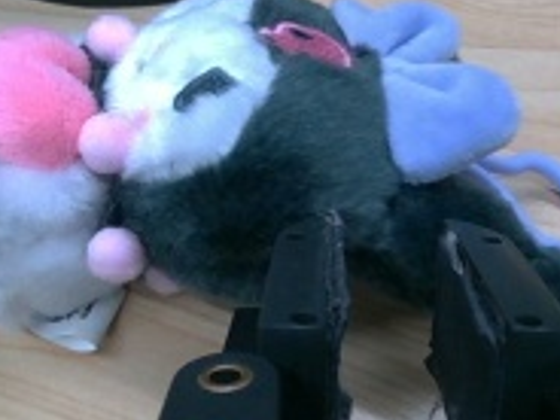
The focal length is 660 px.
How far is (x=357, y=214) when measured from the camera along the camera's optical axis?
11.5 cm

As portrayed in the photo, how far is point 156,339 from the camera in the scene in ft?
0.466

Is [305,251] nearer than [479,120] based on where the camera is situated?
Yes

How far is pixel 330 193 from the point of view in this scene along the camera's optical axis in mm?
114

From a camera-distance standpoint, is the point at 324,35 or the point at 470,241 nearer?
the point at 470,241

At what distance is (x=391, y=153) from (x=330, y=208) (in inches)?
0.62

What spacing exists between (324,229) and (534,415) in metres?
0.040

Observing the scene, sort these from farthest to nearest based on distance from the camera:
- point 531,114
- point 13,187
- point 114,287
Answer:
point 531,114, point 114,287, point 13,187

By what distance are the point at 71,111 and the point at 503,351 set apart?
0.085 meters

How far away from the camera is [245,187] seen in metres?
0.115

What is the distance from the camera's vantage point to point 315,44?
0.124 meters

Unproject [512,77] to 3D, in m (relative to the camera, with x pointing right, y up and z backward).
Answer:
(0.065, 0.037, -0.182)

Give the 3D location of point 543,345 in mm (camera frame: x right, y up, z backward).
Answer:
(29, -15, -70)

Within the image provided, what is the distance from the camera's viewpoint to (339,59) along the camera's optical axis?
0.125 meters

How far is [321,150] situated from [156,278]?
4.5 centimetres

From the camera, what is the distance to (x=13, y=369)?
0.140 metres

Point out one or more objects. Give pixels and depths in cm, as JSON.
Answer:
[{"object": "plush toy", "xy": [269, 147], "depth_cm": 11.3}]

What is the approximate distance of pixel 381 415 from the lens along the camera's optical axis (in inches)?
5.06
